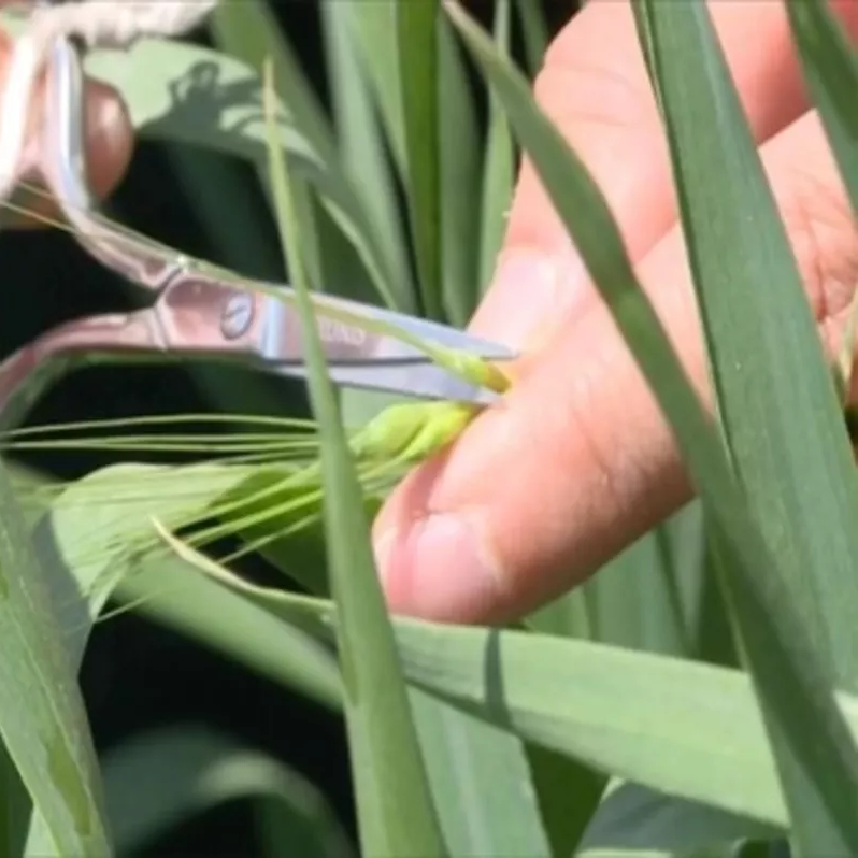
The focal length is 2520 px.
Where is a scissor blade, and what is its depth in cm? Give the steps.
Pixel: (359, 337)
Opposite edges: (258, 327), (516, 353)
Apparent size = sqrt((516 - 258)**2 + (353 - 327)**2) = 259 px
True size ~ 2.9 cm
Depth = focal length * true size / apparent size = 2520 * 2.9 / 259 = 28.2 cm
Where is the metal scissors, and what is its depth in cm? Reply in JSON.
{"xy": [191, 304], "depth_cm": 29.7}
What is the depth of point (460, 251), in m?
0.373
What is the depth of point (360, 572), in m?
0.202
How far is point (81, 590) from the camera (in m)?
0.252
